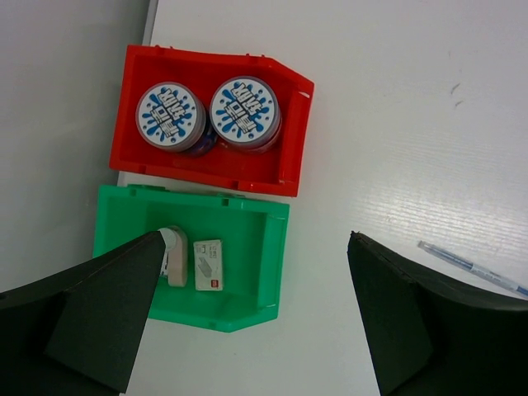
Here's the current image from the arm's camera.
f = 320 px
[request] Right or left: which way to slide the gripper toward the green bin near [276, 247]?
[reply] Right
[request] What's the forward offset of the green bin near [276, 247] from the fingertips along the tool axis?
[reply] Approximately 8.8 centimeters
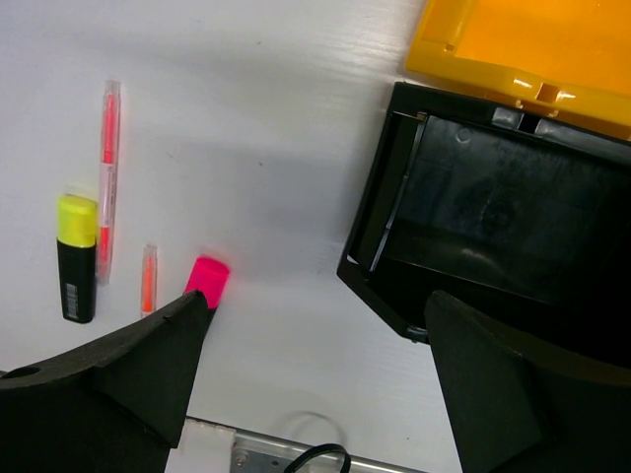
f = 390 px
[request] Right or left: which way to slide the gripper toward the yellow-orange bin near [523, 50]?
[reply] Right
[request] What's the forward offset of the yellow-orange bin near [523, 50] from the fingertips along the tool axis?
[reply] Approximately 13.9 centimeters
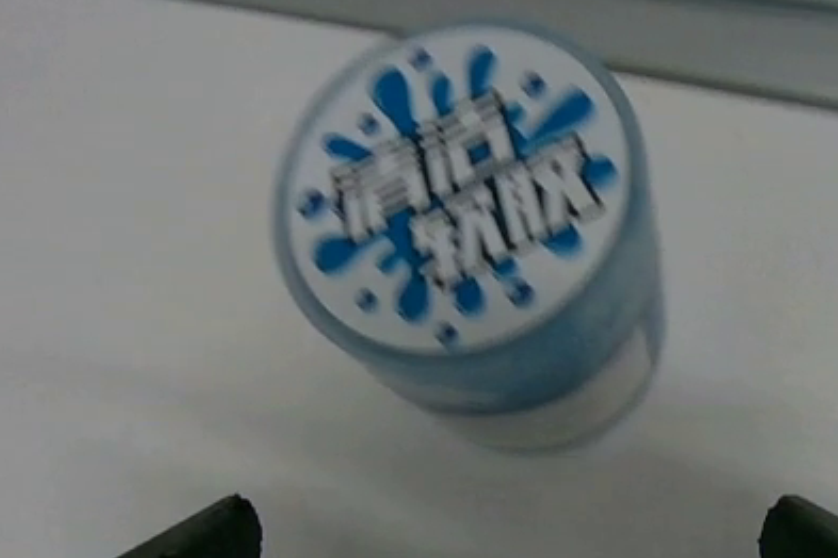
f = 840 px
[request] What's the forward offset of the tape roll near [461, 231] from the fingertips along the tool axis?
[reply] Approximately 3.7 centimeters
